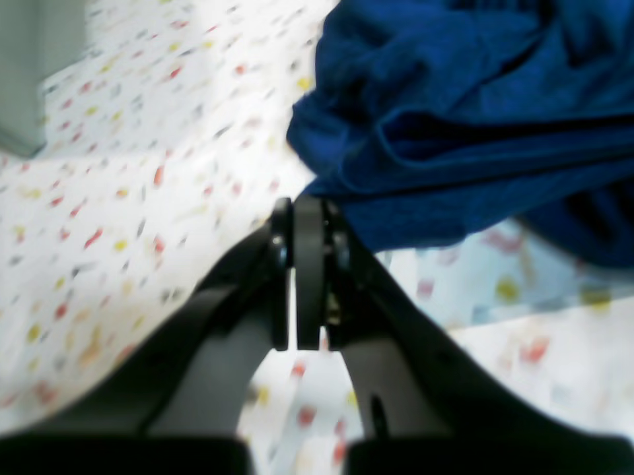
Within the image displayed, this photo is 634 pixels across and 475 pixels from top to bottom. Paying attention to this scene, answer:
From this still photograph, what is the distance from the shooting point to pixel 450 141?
20.0cm

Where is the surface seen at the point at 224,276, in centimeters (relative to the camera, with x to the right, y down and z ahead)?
(-2.2, 0.9, 8.3)

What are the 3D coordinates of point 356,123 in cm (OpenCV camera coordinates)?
(2.5, -7.3, 23.1)

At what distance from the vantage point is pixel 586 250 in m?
0.180

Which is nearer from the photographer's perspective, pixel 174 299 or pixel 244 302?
pixel 244 302

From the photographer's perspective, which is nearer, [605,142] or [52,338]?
[605,142]

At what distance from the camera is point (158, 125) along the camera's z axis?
0.299 m

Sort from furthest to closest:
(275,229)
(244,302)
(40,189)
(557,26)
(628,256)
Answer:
(40,189)
(557,26)
(628,256)
(275,229)
(244,302)

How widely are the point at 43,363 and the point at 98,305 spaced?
5.7 centimetres

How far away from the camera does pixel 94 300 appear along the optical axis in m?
0.256

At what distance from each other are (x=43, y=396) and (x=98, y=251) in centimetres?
10.7

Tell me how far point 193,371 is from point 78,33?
1.554 ft

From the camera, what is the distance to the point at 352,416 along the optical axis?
0.185 meters

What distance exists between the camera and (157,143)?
0.292m

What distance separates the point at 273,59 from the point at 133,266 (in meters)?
0.193

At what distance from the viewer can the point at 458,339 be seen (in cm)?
18.4

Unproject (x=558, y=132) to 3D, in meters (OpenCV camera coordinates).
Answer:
(0.124, -0.054, 0.190)

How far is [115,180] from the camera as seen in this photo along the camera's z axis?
0.955 feet

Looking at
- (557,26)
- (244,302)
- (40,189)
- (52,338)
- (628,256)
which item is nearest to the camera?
(244,302)

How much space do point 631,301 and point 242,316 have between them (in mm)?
186

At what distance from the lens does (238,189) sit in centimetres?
25.2

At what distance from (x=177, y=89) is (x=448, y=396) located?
32.6 cm

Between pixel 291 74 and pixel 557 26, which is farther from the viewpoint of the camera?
pixel 291 74
